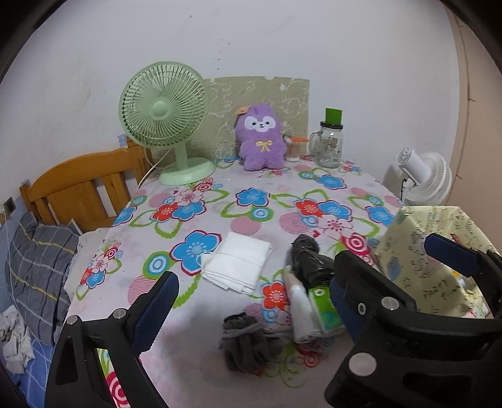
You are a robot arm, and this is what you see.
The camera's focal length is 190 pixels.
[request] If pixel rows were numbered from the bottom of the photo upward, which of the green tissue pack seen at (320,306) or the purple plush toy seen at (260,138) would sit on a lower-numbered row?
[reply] the green tissue pack
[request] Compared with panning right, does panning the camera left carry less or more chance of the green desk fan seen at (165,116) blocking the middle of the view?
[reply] more
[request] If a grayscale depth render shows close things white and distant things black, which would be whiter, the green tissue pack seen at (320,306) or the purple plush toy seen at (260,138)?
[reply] the green tissue pack
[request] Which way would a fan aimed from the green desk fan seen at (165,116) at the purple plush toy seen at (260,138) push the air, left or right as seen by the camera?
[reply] right
